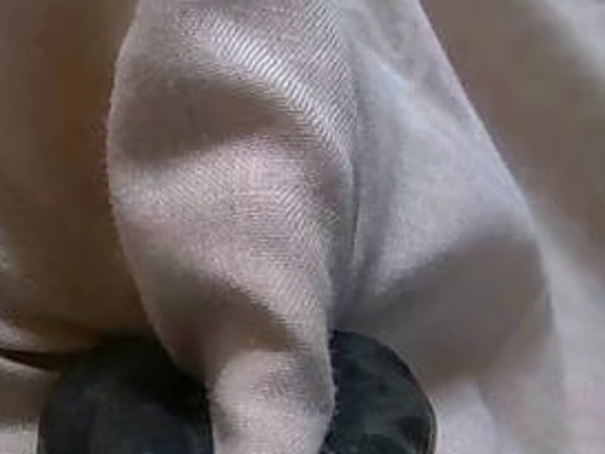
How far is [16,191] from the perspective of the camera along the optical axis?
9.0 cm

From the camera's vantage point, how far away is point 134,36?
0.235ft

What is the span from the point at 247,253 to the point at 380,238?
2.5 centimetres

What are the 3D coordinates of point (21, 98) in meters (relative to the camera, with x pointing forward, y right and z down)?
(0.084, -0.027, -0.012)

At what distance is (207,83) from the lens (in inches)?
2.81

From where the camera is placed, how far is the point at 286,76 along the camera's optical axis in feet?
0.240

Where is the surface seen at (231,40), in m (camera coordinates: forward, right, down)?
(0.073, -0.006, -0.014)

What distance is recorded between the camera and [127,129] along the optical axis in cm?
7.3

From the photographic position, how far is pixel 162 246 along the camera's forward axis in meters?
0.071

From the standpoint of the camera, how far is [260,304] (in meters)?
0.068

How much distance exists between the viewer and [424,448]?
0.069 m

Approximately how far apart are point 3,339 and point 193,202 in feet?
0.109

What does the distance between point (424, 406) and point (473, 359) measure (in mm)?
55

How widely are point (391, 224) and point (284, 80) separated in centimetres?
2.6

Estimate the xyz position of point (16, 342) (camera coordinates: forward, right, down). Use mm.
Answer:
(91, -30, 12)

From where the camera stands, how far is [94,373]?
0.080m

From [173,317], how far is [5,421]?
0.032 meters
